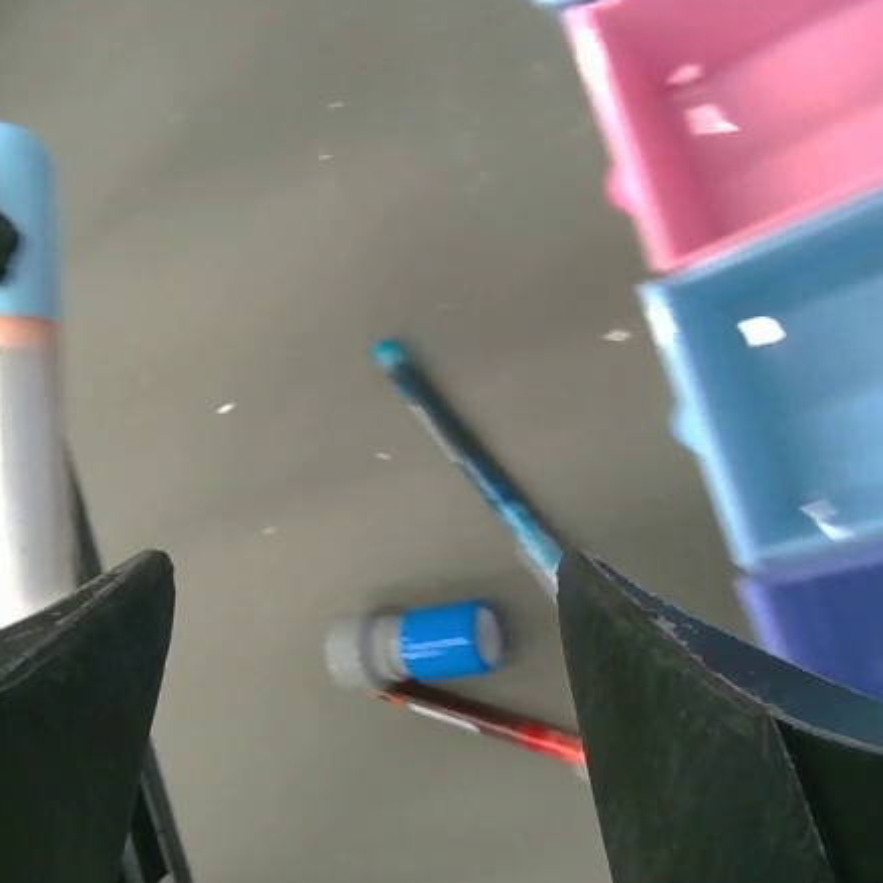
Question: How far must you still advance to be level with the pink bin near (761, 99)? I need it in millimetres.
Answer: 163 mm

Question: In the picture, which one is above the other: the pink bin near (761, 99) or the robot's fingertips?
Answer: the pink bin near (761, 99)

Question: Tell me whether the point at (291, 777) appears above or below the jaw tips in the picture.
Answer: below

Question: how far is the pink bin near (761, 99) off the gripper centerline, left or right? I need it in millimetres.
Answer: 122 mm right

